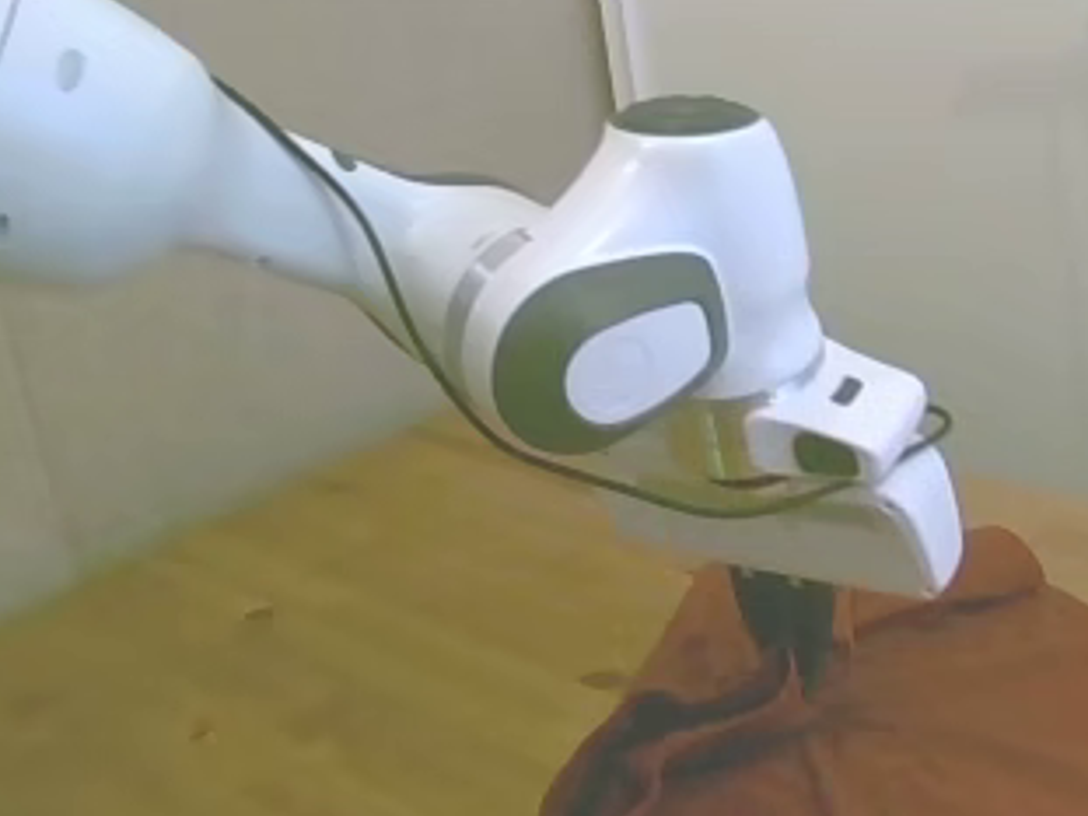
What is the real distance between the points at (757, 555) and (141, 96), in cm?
39.7
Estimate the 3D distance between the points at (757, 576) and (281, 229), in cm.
30.8
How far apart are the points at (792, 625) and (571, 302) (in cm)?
26.8
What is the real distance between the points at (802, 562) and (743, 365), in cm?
12.7
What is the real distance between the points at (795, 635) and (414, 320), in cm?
27.2
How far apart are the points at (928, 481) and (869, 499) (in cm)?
3.0
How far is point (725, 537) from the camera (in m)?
0.724
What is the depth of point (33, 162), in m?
0.435
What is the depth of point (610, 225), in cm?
59.3
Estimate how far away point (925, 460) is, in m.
0.666
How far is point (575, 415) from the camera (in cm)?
57.9
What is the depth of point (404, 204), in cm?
65.2
